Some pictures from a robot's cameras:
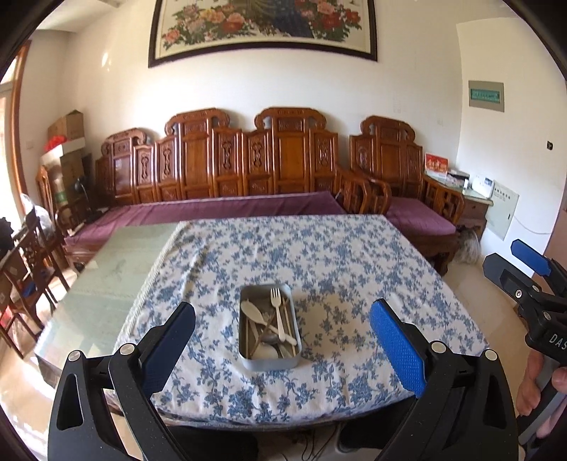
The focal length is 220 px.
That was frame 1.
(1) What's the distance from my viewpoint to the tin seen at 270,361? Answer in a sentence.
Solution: Relative to the camera, the tin seen at 270,361 sits at a depth of 0.36 meters.
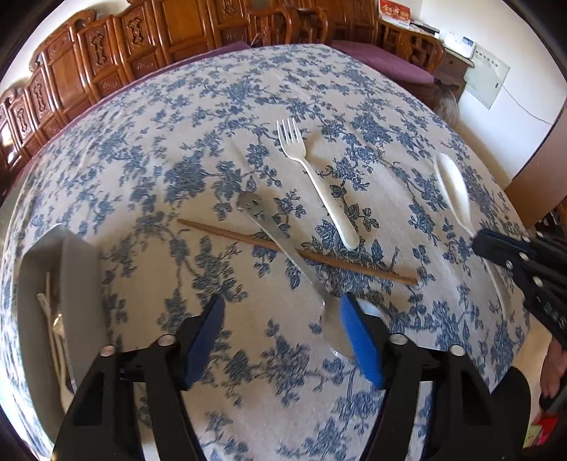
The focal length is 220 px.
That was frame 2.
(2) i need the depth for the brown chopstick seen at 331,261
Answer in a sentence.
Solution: The distance from the camera to the brown chopstick seen at 331,261 comes out to 0.16 meters.
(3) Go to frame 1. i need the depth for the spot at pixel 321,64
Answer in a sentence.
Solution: In camera coordinates, the spot at pixel 321,64 has a depth of 1.21 meters.
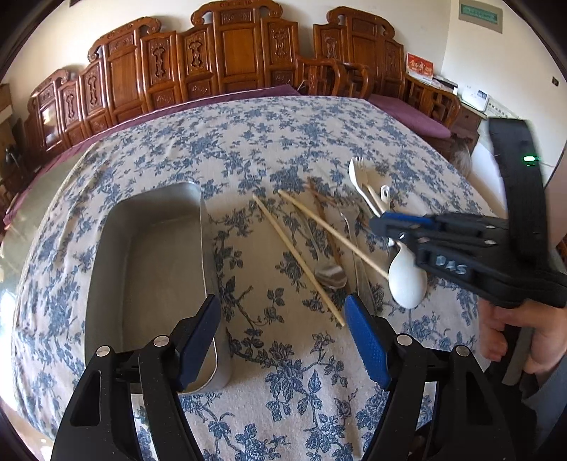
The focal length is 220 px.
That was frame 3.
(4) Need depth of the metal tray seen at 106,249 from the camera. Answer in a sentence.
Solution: The distance from the camera to the metal tray seen at 106,249 comes out to 0.18 meters.
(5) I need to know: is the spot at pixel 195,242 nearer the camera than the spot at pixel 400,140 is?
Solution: yes
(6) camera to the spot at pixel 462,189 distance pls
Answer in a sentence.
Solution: Looking through the camera, the spot at pixel 462,189 is about 0.33 meters away.
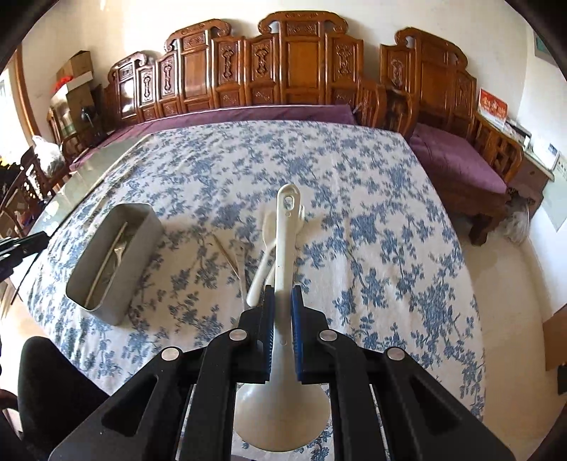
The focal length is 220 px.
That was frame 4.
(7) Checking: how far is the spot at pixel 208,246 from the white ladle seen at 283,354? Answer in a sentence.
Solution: Measured point to point, the spot at pixel 208,246 and the white ladle seen at 283,354 are 0.25 meters apart.
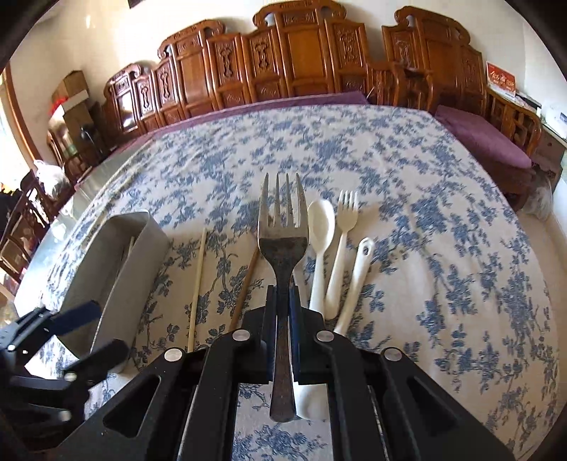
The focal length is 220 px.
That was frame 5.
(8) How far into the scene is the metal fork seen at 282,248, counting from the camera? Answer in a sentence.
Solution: The metal fork seen at 282,248 appears at a camera distance of 0.12 meters.
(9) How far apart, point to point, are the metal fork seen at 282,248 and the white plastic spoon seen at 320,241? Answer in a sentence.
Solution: Measured in 3D, the distance from the metal fork seen at 282,248 to the white plastic spoon seen at 320,241 is 0.12 meters.
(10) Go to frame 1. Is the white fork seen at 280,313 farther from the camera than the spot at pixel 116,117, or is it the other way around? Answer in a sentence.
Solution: Of the white fork seen at 280,313 and the spot at pixel 116,117, the camera is farther from the spot at pixel 116,117.
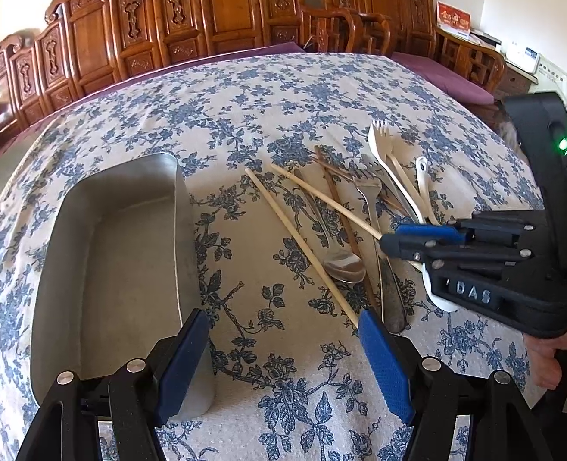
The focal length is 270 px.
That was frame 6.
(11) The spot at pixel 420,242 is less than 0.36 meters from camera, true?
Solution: yes
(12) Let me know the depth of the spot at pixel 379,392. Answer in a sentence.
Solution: Relative to the camera, the spot at pixel 379,392 sits at a depth of 0.14 meters.
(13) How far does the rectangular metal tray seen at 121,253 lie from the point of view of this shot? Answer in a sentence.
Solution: The camera is separated from the rectangular metal tray seen at 121,253 by 0.21 meters.
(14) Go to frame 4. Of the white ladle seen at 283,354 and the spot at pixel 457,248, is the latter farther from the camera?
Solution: yes
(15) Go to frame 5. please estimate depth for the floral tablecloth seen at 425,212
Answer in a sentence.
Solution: The floral tablecloth seen at 425,212 lies at roughly 0.23 meters from the camera.
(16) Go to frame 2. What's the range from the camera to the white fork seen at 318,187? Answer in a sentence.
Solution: Along the camera's viewing axis, the white fork seen at 318,187 is 0.18 meters out.
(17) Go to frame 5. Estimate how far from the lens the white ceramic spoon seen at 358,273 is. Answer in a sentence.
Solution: The white ceramic spoon seen at 358,273 has a depth from the camera of 0.20 meters.
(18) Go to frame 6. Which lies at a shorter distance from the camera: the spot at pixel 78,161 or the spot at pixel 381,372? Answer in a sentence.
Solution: Between the spot at pixel 78,161 and the spot at pixel 381,372, the one more in the foreground is the spot at pixel 381,372.
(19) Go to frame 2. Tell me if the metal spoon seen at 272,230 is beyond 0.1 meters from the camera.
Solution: yes
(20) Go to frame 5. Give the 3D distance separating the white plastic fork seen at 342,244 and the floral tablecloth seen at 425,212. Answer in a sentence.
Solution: As the crow flies, the white plastic fork seen at 342,244 to the floral tablecloth seen at 425,212 is 0.13 meters.
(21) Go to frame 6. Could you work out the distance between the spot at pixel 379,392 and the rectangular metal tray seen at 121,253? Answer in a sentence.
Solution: The real-world distance between the spot at pixel 379,392 and the rectangular metal tray seen at 121,253 is approximately 0.24 meters.
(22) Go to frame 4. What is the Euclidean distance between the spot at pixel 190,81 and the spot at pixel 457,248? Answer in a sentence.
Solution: The vector from the spot at pixel 190,81 to the spot at pixel 457,248 has a length of 1.63 meters.
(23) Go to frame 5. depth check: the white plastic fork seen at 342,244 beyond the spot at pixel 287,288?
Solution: yes
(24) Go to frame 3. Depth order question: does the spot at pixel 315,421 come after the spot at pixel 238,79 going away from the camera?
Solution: no
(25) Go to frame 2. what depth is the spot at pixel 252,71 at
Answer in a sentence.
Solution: The image puts the spot at pixel 252,71 at a depth of 0.32 meters.
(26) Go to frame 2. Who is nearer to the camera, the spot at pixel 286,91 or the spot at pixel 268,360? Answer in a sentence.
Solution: Of the spot at pixel 268,360 and the spot at pixel 286,91, the one nearer the lens is the spot at pixel 268,360.
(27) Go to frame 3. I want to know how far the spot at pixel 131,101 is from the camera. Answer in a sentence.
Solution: The distance from the camera to the spot at pixel 131,101 is 0.85 meters.
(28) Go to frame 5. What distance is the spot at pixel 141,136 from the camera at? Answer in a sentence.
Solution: The camera is separated from the spot at pixel 141,136 by 1.26 meters.
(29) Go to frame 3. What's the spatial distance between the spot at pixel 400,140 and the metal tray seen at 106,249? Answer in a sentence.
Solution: The spot at pixel 400,140 and the metal tray seen at 106,249 are 0.59 meters apart.
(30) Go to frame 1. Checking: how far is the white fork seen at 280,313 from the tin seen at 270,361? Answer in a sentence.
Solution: The Euclidean distance from the white fork seen at 280,313 to the tin seen at 270,361 measures 0.16 meters.
